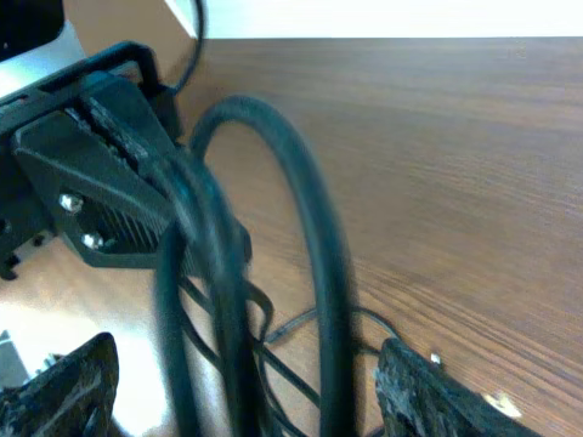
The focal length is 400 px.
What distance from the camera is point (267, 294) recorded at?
51.8cm

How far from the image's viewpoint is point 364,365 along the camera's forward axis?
422 millimetres

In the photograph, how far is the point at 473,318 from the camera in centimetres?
40.6

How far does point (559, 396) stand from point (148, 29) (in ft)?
3.354

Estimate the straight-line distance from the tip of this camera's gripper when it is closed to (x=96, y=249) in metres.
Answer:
0.087

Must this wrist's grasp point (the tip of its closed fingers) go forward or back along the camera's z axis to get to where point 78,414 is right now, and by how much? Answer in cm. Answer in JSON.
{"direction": "back", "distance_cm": 2.5}

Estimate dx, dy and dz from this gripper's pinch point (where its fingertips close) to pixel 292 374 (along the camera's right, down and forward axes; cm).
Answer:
(1.0, 14.2, 35.4)

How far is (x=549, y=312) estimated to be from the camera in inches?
15.09

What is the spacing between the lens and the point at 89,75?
142 millimetres

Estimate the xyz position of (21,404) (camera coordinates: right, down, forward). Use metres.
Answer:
(-0.043, 0.030, 0.058)

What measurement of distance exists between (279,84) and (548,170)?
47.3 centimetres

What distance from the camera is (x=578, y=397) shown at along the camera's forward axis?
344 mm

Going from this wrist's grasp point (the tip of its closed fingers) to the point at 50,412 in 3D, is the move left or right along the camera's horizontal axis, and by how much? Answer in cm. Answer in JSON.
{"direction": "left", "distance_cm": 2.8}

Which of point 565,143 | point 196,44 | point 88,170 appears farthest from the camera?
point 196,44

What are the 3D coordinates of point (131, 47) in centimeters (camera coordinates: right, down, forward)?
(-6.8, -7.2, 16.0)

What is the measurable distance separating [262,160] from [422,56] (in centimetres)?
29.5

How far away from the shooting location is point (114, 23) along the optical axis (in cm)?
86.5

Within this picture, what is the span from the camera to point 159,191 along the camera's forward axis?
0.404 feet

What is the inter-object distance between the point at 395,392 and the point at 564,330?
36.3 cm

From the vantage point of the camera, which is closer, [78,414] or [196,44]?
[78,414]

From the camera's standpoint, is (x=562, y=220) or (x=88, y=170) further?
(x=562, y=220)

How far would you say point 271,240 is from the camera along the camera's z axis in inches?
22.18

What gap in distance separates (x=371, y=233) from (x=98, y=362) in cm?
44.6

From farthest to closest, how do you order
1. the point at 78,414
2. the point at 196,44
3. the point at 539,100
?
the point at 196,44, the point at 539,100, the point at 78,414

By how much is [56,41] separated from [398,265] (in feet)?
1.329

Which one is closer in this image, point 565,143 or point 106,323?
point 565,143

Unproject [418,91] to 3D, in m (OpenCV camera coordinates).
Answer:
(0.183, -0.185, 0.595)
